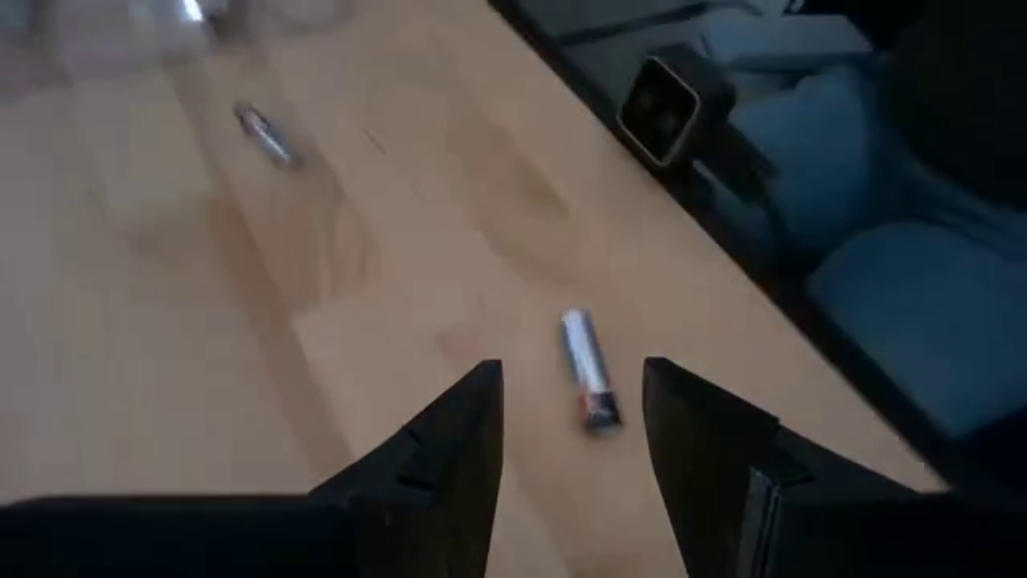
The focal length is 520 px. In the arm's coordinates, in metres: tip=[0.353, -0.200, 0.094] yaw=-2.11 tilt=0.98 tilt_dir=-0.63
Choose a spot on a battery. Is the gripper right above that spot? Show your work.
Battery: at (589, 368)
Spot straight below the gripper: (512, 498)
Error right in the image ≈ 0.028 m
Error up in the image ≈ 0.047 m
Image right, in the arm's axes = (cos(yaw), sin(yaw)) = (cos(-2.11), sin(-2.11)) = (-0.513, -0.858)
Image up, in the arm's axes = (-sin(yaw), cos(yaw)) = (0.858, -0.513)
Move = error right * image right + error up * image up = 0.028 * (-0.513, -0.858) + 0.047 * (0.858, -0.513) = (0.026, -0.048) m
New position = tip + move = (0.353, -0.200) + (0.026, -0.048) = (0.379, -0.248) m
Distance to move = sqrt(0.026^2 + (-0.048)^2) = 0.055 m
Lined up (within 0.02 m)? 0.055 >= 0.02, so no
